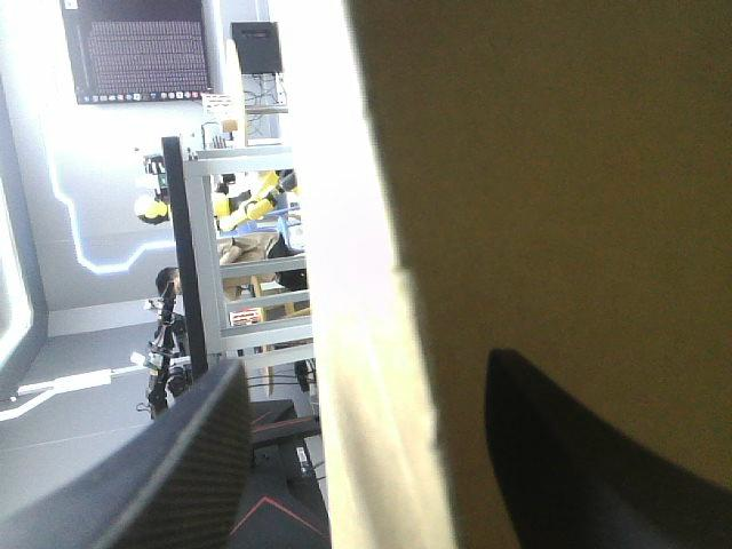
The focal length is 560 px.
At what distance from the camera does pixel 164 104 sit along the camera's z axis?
485.1 cm

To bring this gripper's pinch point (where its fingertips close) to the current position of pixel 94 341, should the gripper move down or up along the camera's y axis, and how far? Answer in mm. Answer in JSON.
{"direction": "down", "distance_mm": 714}

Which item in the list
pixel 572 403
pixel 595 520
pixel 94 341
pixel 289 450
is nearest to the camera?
pixel 595 520

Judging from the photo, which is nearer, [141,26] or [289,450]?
[289,450]

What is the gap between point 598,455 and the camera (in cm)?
7.8

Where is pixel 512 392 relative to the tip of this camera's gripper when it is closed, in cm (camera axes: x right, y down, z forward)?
(2.4, -0.6, -2.3)

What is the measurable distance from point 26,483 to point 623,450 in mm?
3917

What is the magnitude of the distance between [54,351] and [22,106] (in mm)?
1927

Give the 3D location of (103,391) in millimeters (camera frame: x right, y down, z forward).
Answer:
(-1831, 1034, 4053)

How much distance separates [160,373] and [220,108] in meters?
3.240

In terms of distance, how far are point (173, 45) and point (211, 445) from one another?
17.661ft

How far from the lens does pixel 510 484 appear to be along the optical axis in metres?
0.096

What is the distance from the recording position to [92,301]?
470.6 centimetres

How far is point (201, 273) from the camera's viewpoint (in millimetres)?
1878

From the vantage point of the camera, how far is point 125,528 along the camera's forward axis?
6.2cm

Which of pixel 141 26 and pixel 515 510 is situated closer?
pixel 515 510

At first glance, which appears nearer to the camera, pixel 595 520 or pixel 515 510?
pixel 595 520

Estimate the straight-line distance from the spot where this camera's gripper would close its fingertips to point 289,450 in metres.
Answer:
1.401

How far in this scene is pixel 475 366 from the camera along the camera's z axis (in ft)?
0.428

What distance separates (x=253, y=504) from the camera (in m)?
1.234

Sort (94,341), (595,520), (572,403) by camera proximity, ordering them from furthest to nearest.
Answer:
(94,341), (572,403), (595,520)

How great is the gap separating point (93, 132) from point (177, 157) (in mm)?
3335

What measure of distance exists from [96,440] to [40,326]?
1359mm

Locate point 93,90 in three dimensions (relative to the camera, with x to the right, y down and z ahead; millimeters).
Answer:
(-2206, -1282, 4700)

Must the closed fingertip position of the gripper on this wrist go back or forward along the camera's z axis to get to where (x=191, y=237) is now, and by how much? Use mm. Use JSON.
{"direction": "forward", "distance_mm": 1735}

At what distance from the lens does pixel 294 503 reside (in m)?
1.244

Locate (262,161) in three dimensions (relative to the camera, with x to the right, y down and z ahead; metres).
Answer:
(-0.398, -0.341, 2.279)
